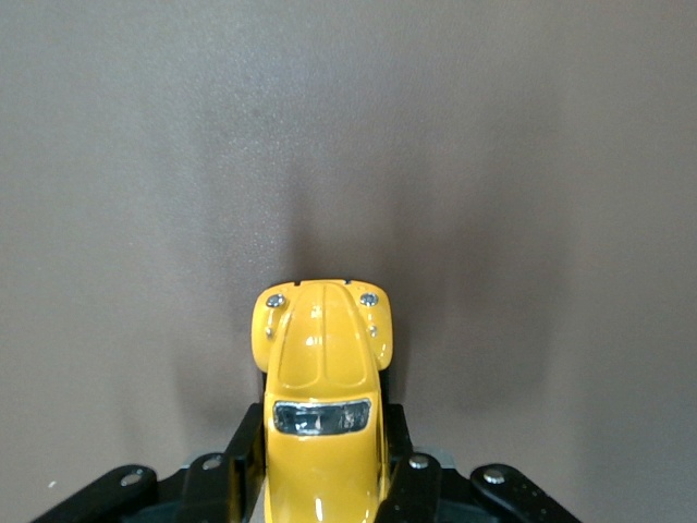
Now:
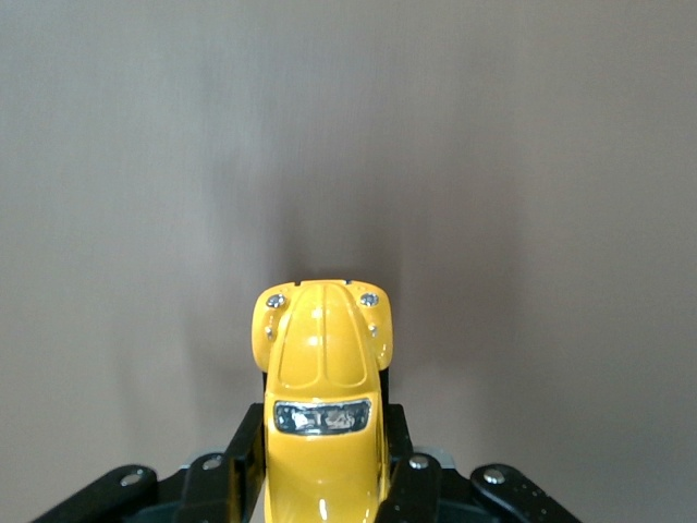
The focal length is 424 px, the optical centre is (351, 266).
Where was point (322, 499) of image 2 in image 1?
moved
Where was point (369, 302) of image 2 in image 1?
moved
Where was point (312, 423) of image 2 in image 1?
moved
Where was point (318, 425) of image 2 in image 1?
moved
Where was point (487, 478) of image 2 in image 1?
on the gripper
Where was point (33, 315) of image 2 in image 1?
out of view
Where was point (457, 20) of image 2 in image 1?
out of view
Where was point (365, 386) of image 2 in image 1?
moved
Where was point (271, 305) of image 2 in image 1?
moved
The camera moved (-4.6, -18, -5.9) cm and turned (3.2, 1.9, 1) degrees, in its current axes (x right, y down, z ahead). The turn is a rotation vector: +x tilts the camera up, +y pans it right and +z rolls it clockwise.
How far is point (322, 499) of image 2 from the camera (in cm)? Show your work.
Same point in image 1: it moved, so can't triangulate
Depth ≈ 11.9 cm
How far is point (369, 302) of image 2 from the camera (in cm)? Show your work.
Same point in image 1: it moved, so can't triangulate
Depth ≈ 13.6 cm
